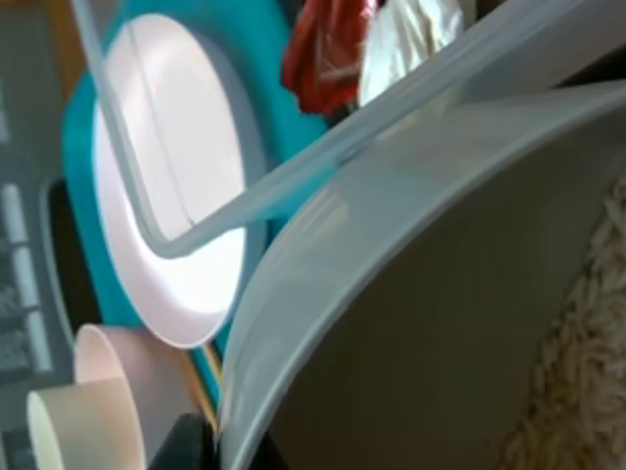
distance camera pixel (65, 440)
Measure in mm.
364

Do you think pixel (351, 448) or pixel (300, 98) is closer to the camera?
pixel (351, 448)

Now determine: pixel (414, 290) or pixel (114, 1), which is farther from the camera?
pixel (114, 1)

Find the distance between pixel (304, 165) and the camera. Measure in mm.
141

